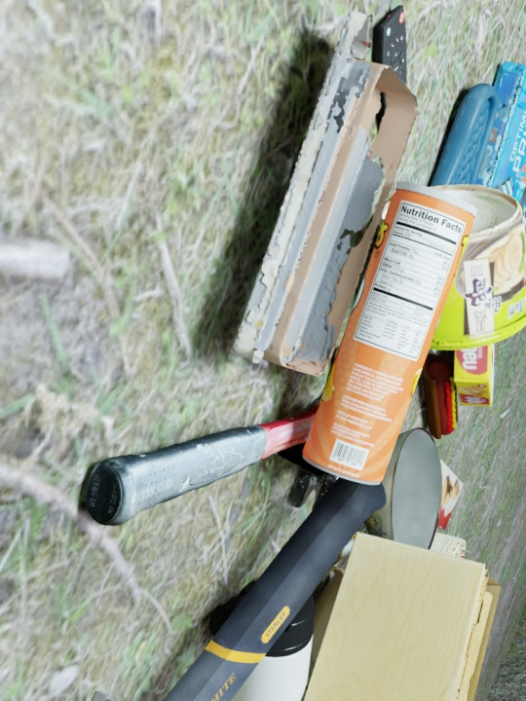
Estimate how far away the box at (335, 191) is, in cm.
58.1
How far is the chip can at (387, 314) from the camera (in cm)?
64.9
